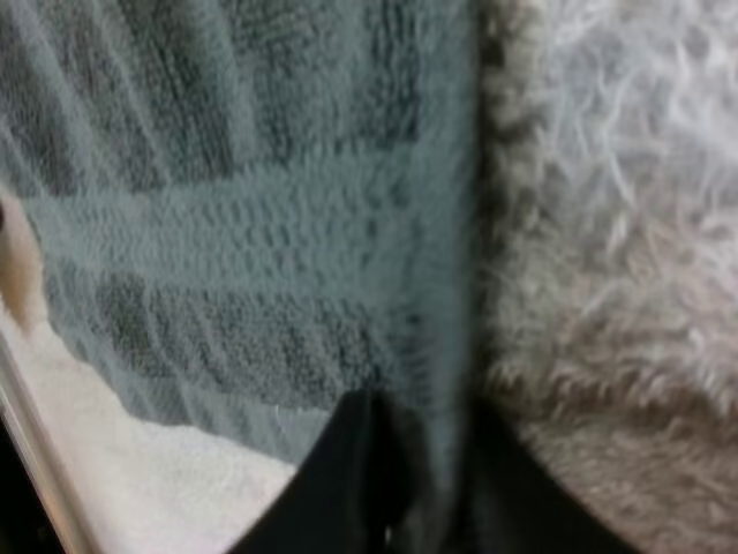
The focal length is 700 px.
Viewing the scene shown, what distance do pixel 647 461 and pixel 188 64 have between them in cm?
11.4

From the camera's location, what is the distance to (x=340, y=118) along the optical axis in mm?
117

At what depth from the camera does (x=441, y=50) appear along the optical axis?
97 millimetres

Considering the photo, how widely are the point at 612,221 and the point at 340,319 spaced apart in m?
0.059

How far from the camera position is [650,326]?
0.306ft

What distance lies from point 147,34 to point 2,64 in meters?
0.111

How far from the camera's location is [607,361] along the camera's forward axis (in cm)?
10.1

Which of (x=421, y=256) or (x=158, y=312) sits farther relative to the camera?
(x=158, y=312)

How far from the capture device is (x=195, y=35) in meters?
0.140

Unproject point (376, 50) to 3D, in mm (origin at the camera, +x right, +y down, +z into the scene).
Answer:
(0, -35, 104)

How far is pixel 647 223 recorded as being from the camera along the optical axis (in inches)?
3.44

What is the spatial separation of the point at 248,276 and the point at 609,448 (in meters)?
0.088

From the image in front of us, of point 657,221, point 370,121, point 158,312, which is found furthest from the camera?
point 158,312

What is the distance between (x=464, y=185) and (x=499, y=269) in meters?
0.015

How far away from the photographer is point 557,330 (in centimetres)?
10.5

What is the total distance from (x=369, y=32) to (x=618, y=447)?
0.235ft

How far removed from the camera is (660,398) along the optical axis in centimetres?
9.7

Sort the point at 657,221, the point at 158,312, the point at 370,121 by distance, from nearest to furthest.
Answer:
the point at 657,221
the point at 370,121
the point at 158,312

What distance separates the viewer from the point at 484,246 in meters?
0.109

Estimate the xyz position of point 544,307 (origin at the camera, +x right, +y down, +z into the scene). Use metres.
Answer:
(0.025, 0.003, 0.105)

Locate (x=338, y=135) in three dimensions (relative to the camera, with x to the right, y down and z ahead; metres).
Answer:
(-0.007, -0.026, 0.119)

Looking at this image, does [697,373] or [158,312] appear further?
[158,312]

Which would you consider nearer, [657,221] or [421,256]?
[657,221]
